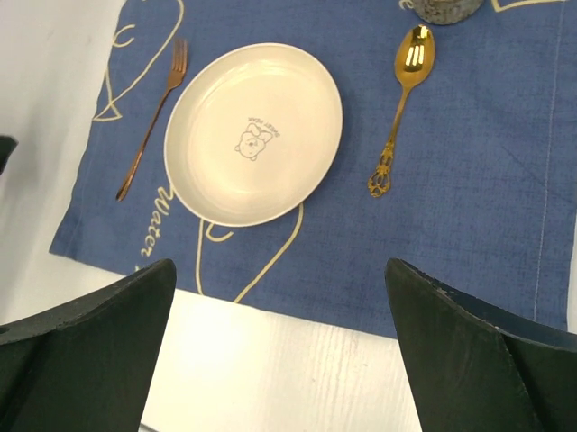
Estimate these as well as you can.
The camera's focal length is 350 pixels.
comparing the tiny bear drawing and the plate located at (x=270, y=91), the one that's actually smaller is the tiny bear drawing.
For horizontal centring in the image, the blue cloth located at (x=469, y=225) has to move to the left.
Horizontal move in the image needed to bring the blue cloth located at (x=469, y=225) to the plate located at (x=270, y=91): left.
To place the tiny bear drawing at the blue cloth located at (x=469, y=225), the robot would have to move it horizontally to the right in the image.
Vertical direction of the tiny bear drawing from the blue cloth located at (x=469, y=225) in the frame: up
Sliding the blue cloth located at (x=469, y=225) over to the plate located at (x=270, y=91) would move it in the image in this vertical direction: up.
